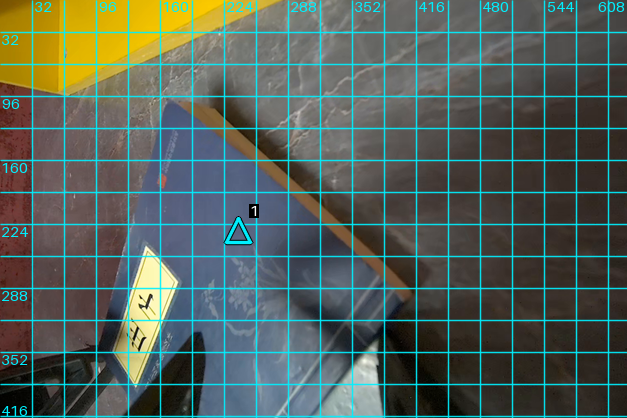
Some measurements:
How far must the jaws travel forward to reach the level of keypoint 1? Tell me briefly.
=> To be level with keypoint 1, the gripper must still advance 0.040 meters.
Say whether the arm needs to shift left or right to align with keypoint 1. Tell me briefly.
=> The lateral correction needed for keypoint 1 is to the left.
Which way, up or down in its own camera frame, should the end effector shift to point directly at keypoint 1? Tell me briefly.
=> From the wrist cam's viewpoint, getting the tool on keypoint 1 means going up.
